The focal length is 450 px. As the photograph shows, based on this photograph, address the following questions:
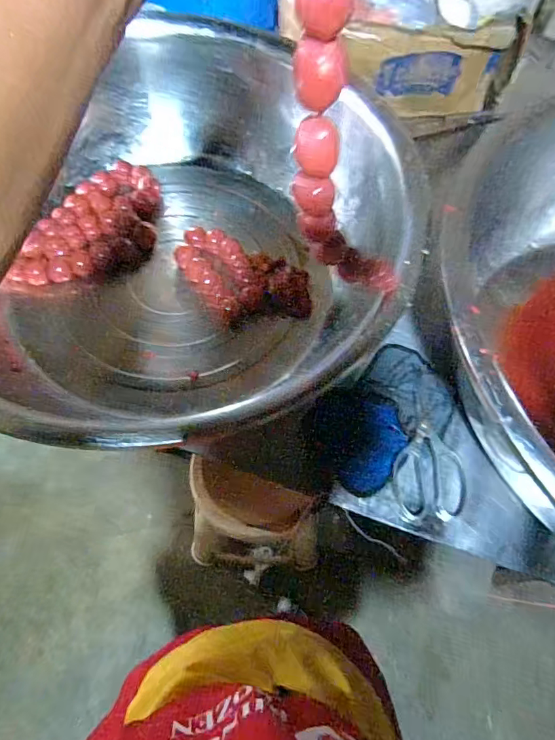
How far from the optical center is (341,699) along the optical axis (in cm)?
44.5

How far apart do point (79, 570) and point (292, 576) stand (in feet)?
1.87

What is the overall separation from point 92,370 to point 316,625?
0.93m

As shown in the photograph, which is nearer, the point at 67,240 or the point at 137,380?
the point at 137,380

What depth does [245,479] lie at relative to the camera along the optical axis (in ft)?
2.90

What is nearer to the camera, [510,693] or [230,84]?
[230,84]

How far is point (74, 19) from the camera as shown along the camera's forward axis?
0.18 metres

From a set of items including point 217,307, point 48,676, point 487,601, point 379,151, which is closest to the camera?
point 379,151

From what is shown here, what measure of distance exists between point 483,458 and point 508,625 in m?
0.86

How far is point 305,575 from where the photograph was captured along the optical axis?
1.20 metres

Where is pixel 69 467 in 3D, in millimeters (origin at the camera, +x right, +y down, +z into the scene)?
(-599, 286, 1307)

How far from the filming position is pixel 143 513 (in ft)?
4.10

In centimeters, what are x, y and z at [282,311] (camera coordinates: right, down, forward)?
(0.7, -8.7, 68.9)

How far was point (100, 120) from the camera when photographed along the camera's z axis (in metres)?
0.74

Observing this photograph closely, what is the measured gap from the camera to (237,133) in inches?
30.43

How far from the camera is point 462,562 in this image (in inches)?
47.33

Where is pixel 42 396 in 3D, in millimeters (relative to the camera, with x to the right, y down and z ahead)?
(-293, 35, 570)

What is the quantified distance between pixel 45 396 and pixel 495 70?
3.178 feet

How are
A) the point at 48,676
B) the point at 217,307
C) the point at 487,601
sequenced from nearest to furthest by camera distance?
the point at 217,307 < the point at 48,676 < the point at 487,601

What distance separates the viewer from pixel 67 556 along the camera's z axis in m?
1.21

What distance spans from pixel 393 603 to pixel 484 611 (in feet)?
0.79

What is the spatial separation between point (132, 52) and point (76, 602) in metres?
1.21

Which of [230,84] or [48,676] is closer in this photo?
[230,84]
